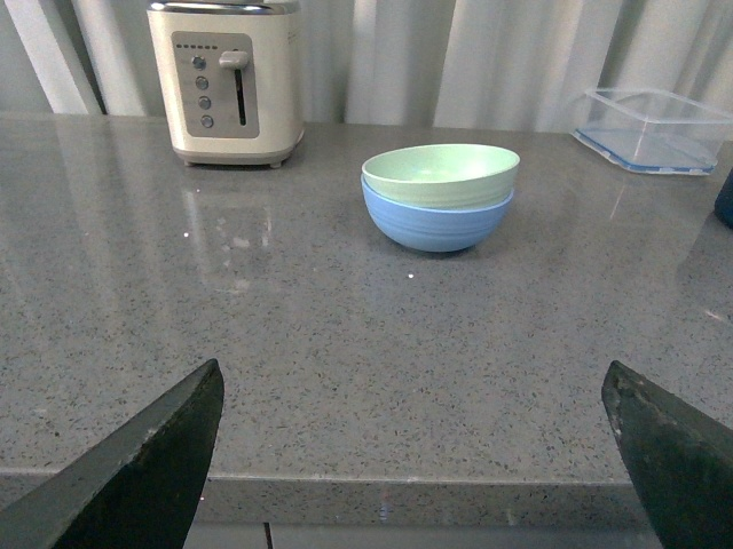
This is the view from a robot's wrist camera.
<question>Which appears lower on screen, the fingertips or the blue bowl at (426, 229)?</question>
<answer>In the image, the fingertips appear lower than the blue bowl at (426, 229).</answer>
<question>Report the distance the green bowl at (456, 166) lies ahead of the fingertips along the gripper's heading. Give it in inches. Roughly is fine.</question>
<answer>Approx. 14 inches.</answer>
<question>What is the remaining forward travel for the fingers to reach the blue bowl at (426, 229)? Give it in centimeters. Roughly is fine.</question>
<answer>Around 26 centimeters forward.</answer>
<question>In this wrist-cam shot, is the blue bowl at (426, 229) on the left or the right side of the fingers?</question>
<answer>Right.</answer>
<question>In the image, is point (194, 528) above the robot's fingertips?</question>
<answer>No.</answer>
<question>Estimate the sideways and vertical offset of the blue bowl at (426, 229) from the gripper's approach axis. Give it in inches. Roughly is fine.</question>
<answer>Move the gripper 2 inches right and 3 inches down.</answer>
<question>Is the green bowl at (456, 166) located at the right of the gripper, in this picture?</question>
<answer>Yes</answer>
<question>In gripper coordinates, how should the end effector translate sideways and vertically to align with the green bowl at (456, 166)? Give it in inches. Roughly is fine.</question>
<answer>It's 3 inches right and 2 inches down.</answer>
